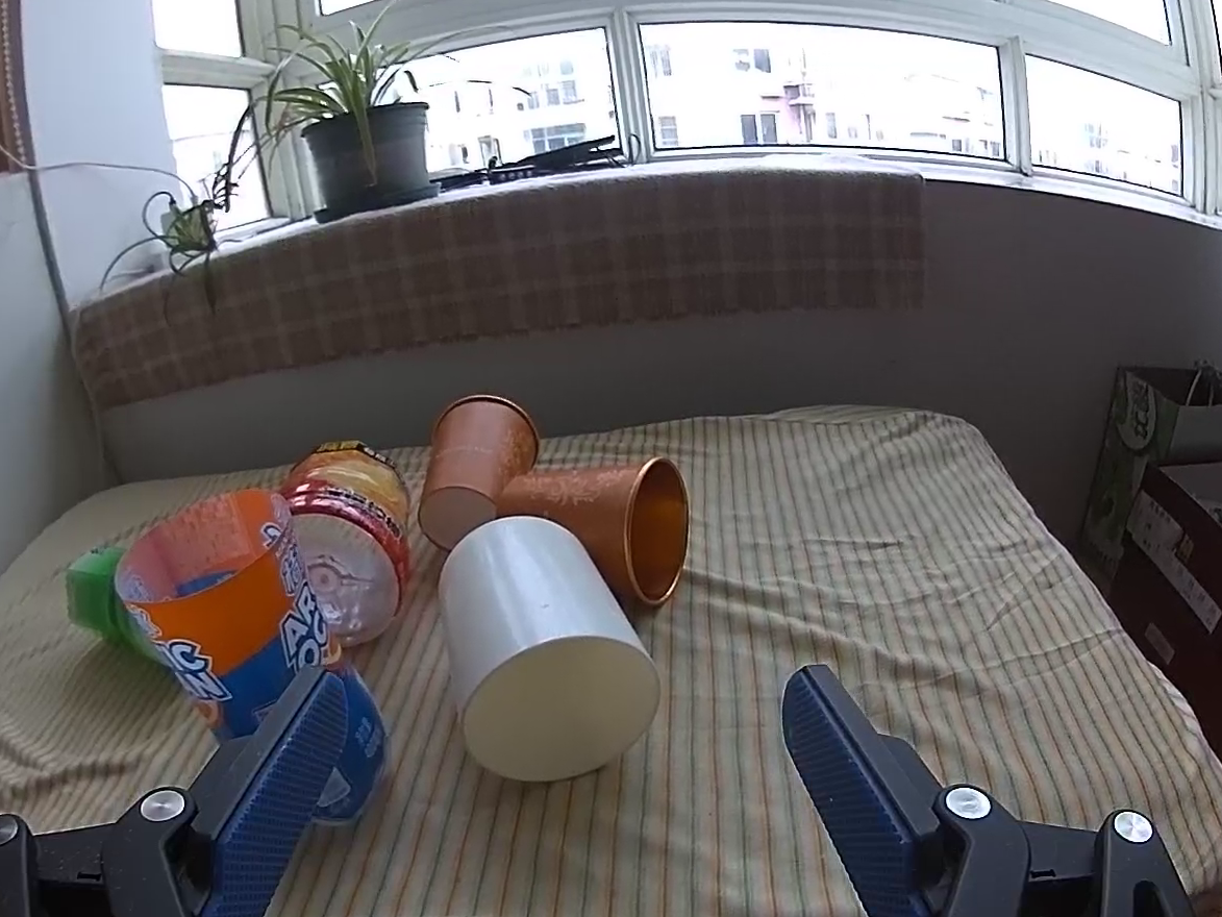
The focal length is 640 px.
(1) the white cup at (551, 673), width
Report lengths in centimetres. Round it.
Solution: 7 centimetres.
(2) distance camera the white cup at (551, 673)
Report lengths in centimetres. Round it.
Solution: 21 centimetres.
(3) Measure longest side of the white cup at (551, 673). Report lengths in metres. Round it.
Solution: 0.11 metres.
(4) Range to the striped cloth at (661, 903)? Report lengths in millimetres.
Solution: 184 millimetres.
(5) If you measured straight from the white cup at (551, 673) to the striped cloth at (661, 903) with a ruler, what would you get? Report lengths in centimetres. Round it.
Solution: 9 centimetres.
